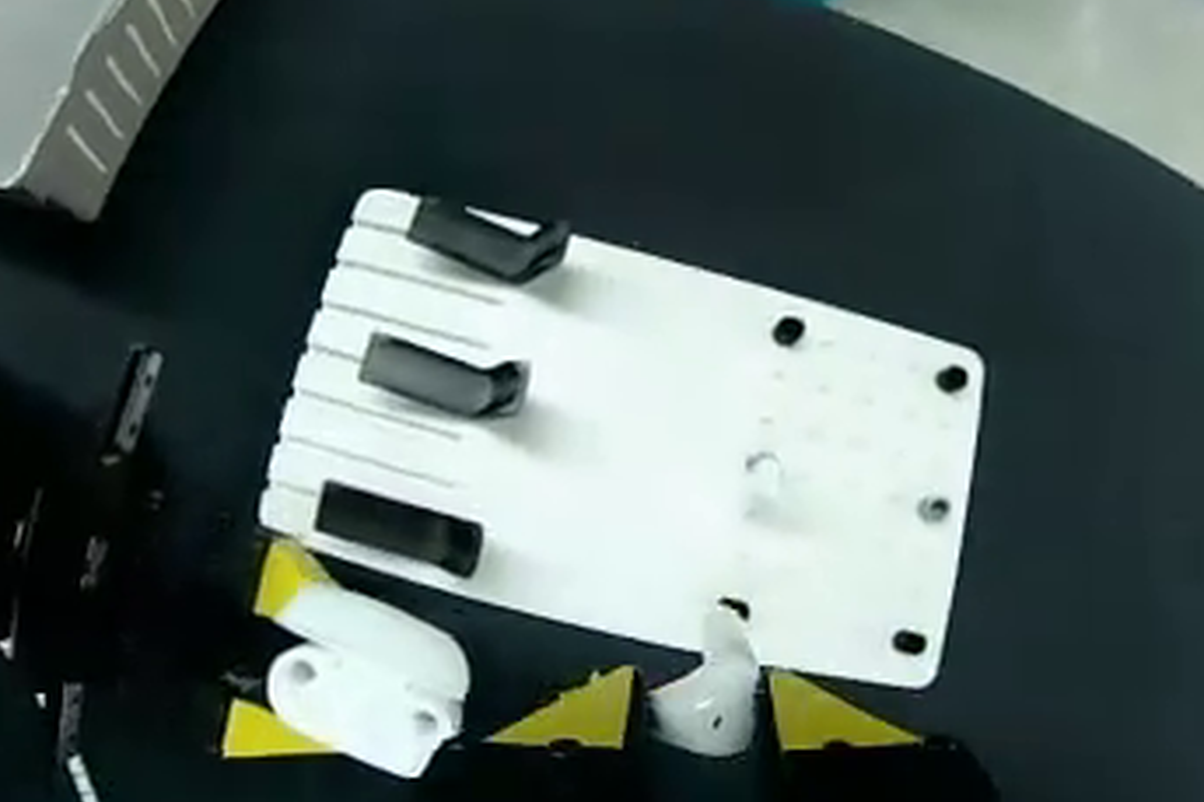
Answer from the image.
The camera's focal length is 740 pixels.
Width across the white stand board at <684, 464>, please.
About 0.156 meters across.
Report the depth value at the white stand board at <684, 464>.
That's 0.301 meters.
